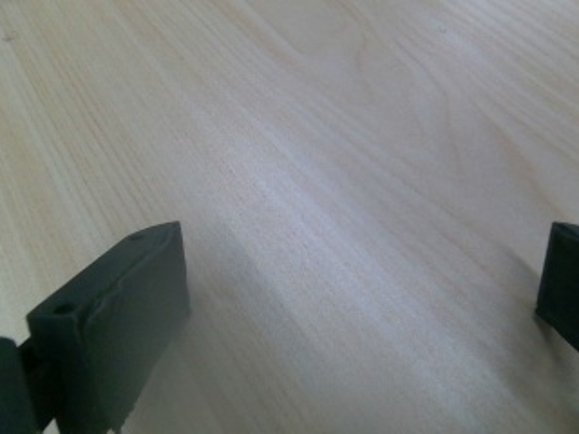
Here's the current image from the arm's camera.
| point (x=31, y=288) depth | 4.3 in |
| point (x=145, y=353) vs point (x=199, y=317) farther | point (x=199, y=317) |
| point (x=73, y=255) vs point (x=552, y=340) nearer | point (x=552, y=340) |
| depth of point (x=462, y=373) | 3.5 in |
